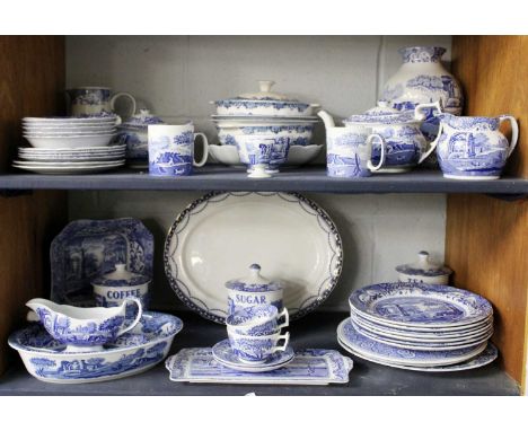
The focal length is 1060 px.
Tell me how wide the round serving platter near (249, 242) is. Answer in cm. Number only.
37
whats closer to the camera the round serving platter near (249, 242) or the gravy boat
gravy boat
If you measured the gravy boat with a tape, what would you get along its longest side? Answer in cm. Number only.
19
Compute the real length of the teapot near (394, 133). Answer in cm. Number only.
23
I'd like the distance from the camera to the blue patterned plate near (399, 352). Answer in cm. Number only.
194
Estimate the distance between the camera and the teapot near (394, 133). Answer in cm. Number only.
196
